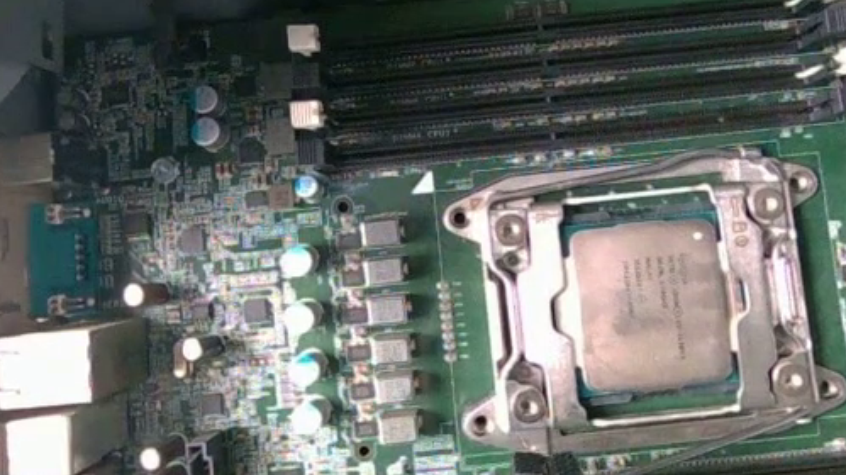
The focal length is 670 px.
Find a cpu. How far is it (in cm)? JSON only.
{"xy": [650, 309], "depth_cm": 17.5}
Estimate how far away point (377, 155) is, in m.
0.187
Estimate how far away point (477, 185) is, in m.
0.187
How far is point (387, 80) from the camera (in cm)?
18.9
